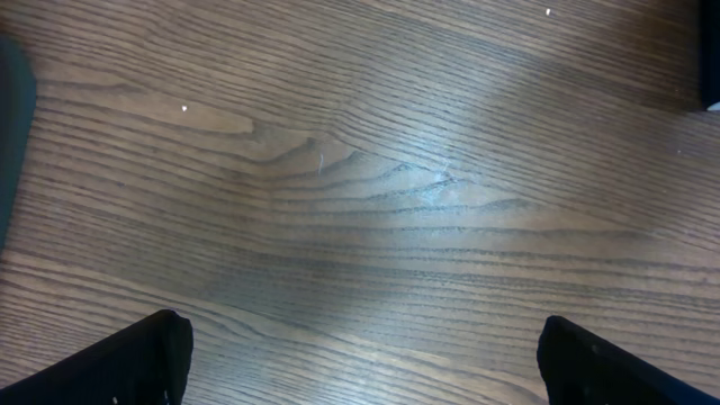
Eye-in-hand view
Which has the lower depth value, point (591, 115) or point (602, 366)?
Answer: point (602, 366)
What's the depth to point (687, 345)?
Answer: about 0.256 m
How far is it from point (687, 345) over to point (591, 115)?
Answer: about 0.178 m
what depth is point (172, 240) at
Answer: about 0.235 m
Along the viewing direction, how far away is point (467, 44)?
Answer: about 0.233 m
